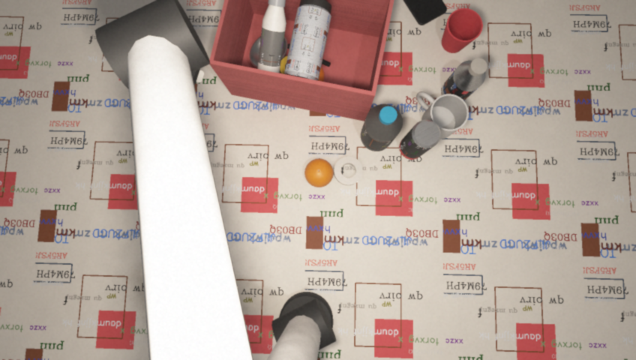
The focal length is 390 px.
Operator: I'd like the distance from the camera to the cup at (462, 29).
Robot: ~85.1 centimetres
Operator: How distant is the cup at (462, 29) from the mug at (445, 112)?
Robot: ~18.4 centimetres
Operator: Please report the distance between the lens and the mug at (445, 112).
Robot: ~84.6 centimetres
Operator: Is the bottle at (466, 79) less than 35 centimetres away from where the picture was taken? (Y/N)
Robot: N
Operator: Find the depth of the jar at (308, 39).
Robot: ~71.0 centimetres
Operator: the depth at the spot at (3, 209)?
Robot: ~84.5 centimetres
